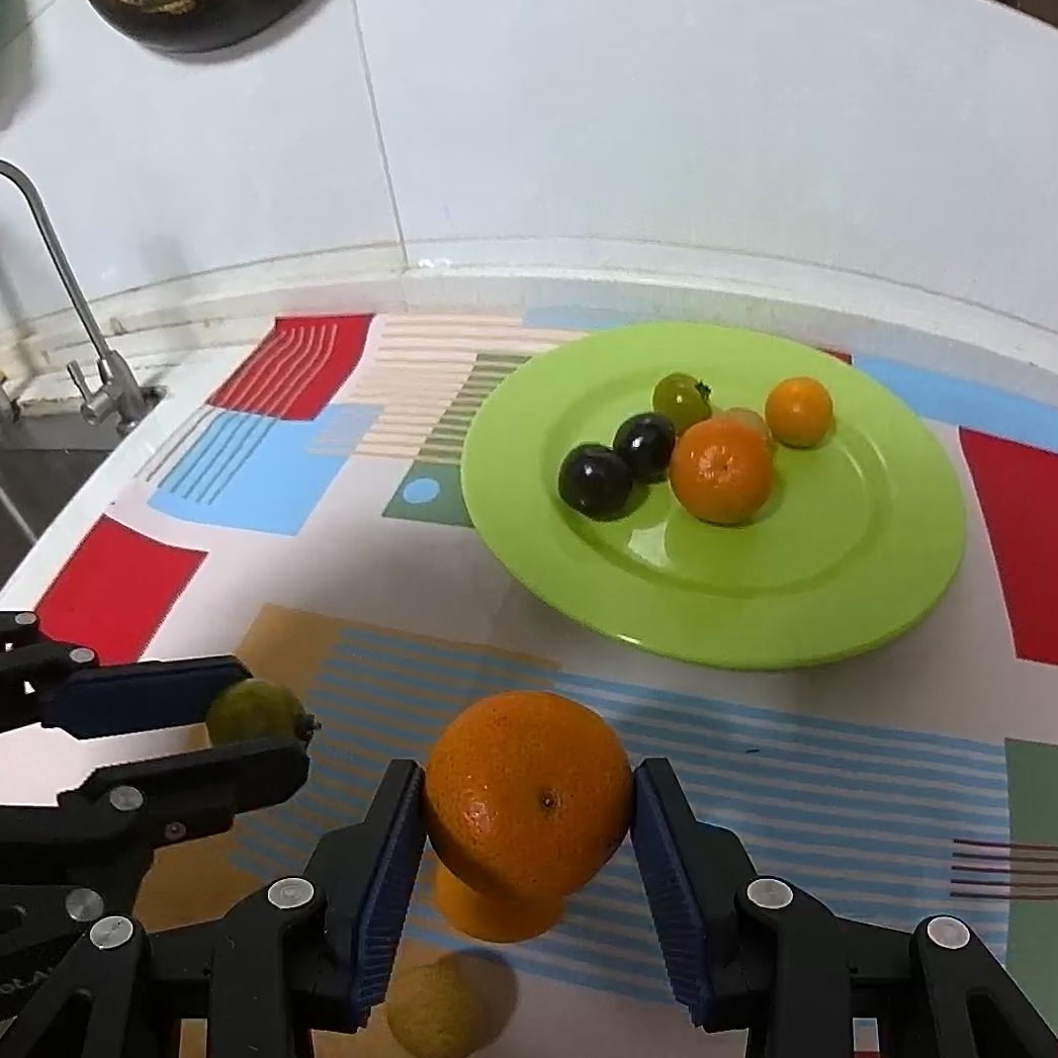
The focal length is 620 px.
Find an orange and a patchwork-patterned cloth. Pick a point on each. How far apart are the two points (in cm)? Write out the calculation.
Orange: at (527, 781), depth ≈ 10.3 cm
Patchwork-patterned cloth: at (268, 530), depth ≈ 27.0 cm
Gap in the image plane ≈ 13.7 cm
Depth gap = 27.0 - 10.3 = 16.7 cm
Straight-line distance = √(gap in the image plane² + depth gap²) = √(13.7² + 16.7²) = 21.6 cm
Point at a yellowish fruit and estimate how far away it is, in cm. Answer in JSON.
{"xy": [431, 1005], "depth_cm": 12.9}
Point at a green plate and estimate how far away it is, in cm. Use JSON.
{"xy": [848, 557], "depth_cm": 21.7}
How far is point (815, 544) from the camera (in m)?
0.23
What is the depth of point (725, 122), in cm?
22.8
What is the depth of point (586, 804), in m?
0.10
